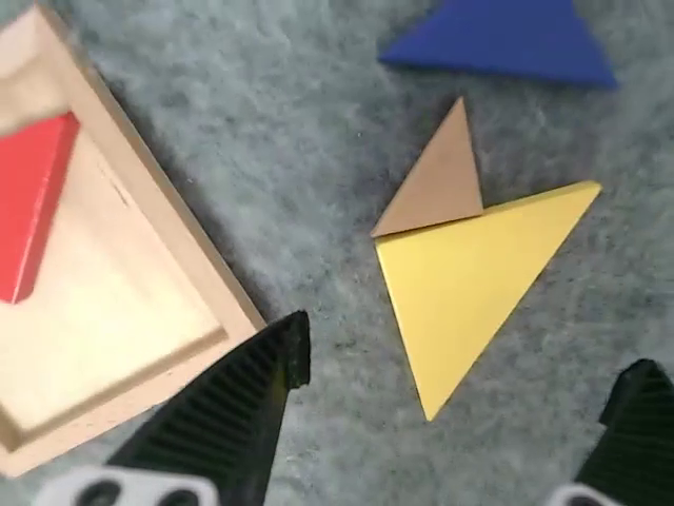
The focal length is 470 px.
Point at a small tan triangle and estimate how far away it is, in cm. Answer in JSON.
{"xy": [437, 179], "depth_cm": 14.3}
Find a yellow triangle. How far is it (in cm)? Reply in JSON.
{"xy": [474, 274], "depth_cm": 15.2}
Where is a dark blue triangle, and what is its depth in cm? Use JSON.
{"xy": [506, 37], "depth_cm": 13.1}
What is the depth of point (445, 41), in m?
0.13
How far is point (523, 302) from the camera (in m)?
0.16
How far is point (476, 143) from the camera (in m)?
0.15
